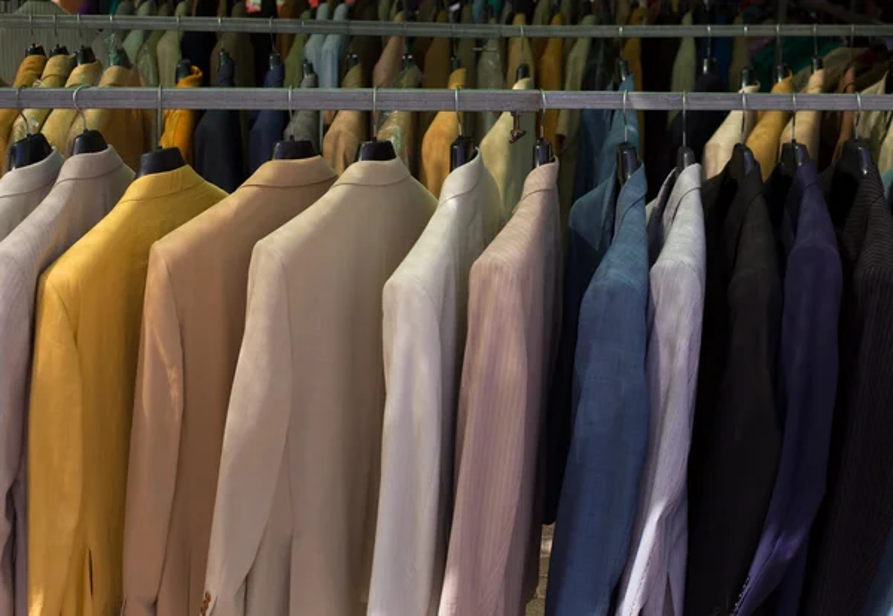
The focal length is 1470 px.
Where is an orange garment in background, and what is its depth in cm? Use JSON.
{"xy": [182, 121], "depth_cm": 355.3}
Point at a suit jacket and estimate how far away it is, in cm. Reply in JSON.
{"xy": [801, 377], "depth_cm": 248.4}
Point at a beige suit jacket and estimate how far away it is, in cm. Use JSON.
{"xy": [509, 155], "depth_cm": 332.3}
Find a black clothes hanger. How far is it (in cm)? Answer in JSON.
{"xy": [627, 152], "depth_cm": 278.9}
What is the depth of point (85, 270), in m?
2.480
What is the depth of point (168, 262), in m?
2.489
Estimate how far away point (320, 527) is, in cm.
256.2
